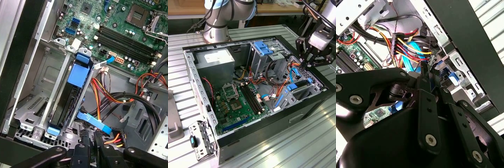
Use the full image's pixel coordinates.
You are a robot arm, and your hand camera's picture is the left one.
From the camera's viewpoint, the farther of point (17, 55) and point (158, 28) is point (158, 28).
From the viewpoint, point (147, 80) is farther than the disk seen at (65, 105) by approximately 14 cm.
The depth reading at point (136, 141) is 29 cm.
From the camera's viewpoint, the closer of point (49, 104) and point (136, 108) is point (49, 104).
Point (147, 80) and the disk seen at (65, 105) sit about 22 cm from each other.
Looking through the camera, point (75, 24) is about 30 cm away.
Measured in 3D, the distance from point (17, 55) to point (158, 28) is 31 cm.
